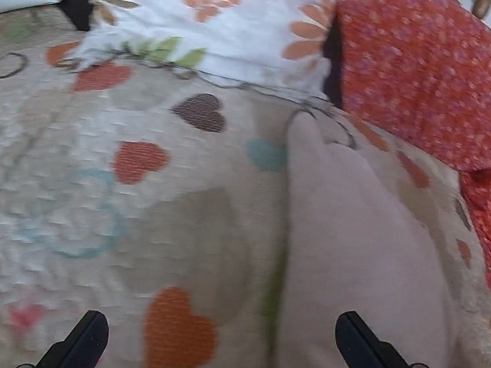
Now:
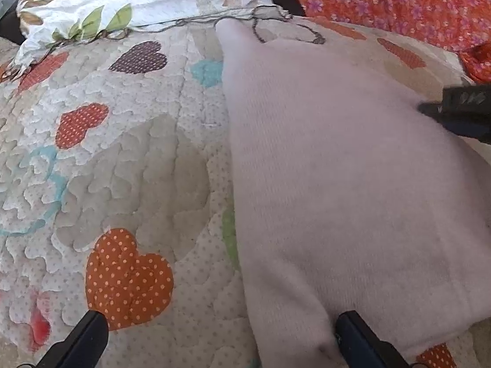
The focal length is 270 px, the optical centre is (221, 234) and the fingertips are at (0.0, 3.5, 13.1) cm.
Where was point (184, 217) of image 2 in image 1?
[229, 292]
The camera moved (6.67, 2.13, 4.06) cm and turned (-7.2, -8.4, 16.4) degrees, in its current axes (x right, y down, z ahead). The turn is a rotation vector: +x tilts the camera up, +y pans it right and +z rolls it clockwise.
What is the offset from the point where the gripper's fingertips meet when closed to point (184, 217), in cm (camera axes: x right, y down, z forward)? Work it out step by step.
In image 1: (229, 292)
Lens distortion: small
Without the rotation = (229, 292) rotated by (7.2, 8.4, -16.4) degrees = (279, 248)
Disparity in x = 279 − 184 = 95 px
Pixels from centre = 279 − 221 = 58 px
Depth = (focal length × move right − pixels from centre × move ahead) / disparity = (270 × 6.67 − 58 × 4.06) / 95 = (1800.9 − 235.48) / 95 = 1565.42 / 95 = 16.5 cm
Right of the camera = (x − centre x) × depth / focal length = (184 − 221) × 16.5 / 270 = -2.3 cm
Down from the camera = (y − centre y) × depth / focal length = (217 − 234) × 16.5 / 270 = -1.0 cm
Offset = (right, down, depth) − fingertips = (-2.3, -1.0, 16.5) − (0.0, 3.5, 13.1) = (-2.3, -4.5, 3.4) cm
Between the fingers? no
